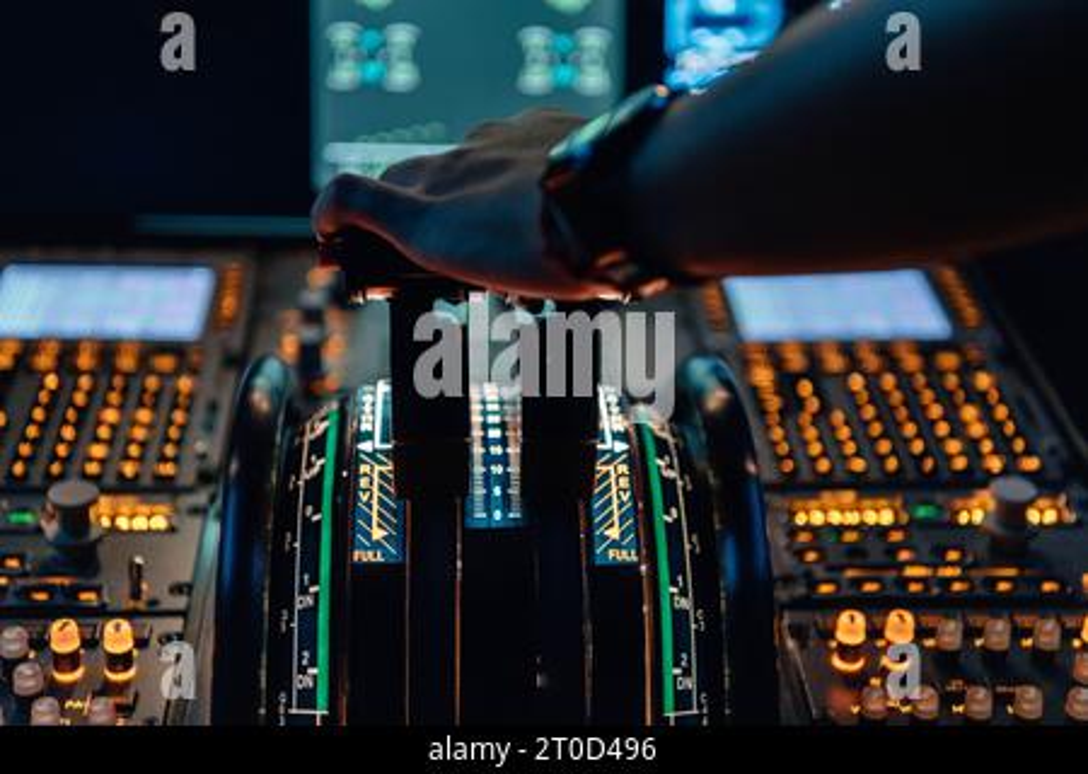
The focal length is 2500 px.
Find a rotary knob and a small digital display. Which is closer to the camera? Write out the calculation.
Rotary knob: at (73, 523), depth ≈ 97.6 cm
Small digital display: at (837, 308), depth ≈ 118.6 cm
Compare the depths: 97.6 < 118.6
Closer: rotary knob
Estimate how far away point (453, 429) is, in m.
0.782
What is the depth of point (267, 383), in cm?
83.4
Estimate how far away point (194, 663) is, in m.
0.931
